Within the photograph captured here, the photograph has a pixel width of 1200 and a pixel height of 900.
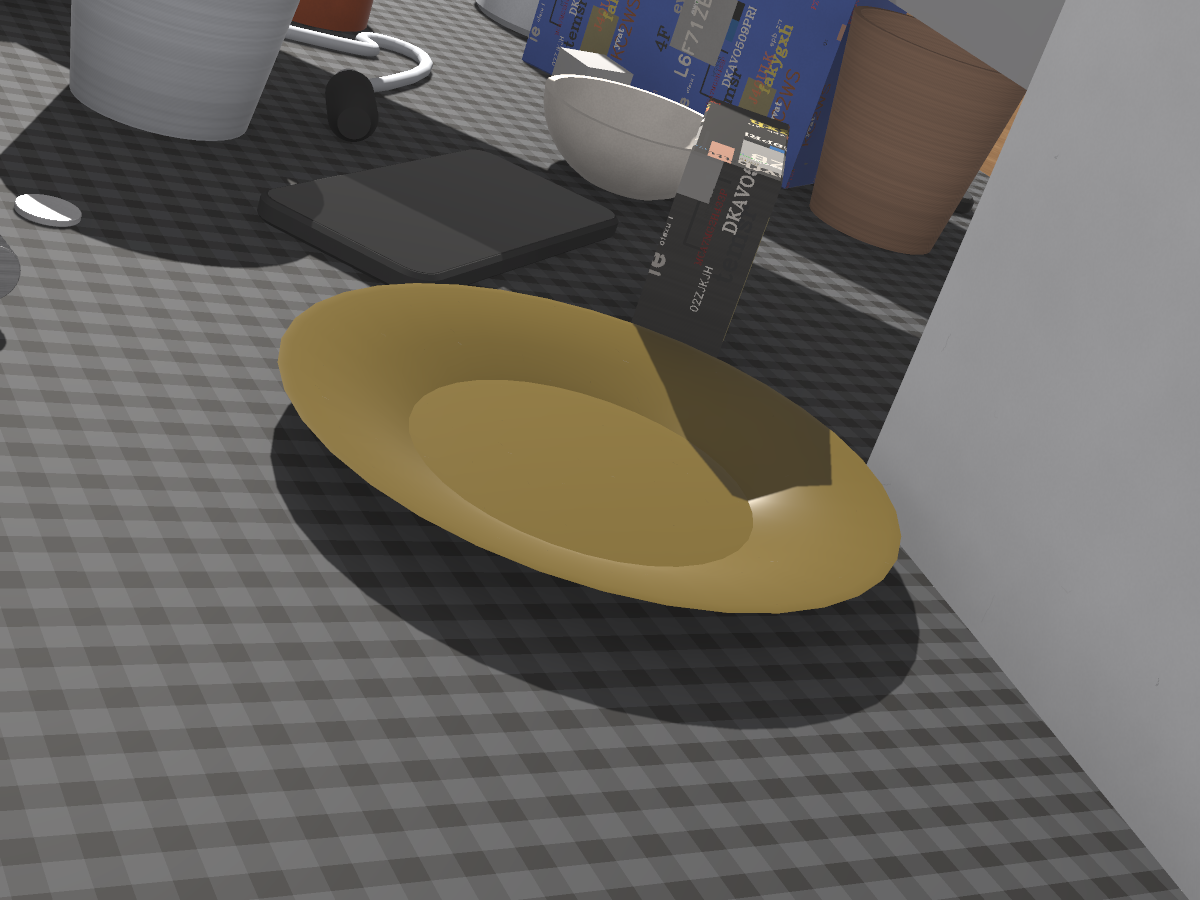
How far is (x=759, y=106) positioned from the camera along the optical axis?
78.7 cm

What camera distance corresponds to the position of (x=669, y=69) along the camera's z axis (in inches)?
31.78

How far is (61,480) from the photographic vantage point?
0.375m

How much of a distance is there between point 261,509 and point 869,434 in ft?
0.750

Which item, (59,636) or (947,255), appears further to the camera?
(947,255)

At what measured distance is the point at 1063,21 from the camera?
1.463 ft

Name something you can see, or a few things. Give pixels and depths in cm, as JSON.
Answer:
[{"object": "box", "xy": [714, 226], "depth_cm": 51.1}, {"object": "bowl", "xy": [617, 149], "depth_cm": 66.9}]

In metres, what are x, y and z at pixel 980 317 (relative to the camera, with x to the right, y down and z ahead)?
(0.102, -0.036, 0.462)

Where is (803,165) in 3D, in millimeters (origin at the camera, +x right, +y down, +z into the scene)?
(94, -131, 793)

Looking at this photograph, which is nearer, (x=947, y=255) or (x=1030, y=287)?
(x=1030, y=287)

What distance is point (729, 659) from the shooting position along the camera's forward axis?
39.7cm

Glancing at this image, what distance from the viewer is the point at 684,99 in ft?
2.645

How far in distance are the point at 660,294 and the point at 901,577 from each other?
118 millimetres

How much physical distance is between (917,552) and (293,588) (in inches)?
7.37

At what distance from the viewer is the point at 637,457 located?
47.0 cm

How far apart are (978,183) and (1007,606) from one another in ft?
1.756

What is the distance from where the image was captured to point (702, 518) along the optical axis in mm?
449

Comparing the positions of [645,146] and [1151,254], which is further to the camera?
[645,146]
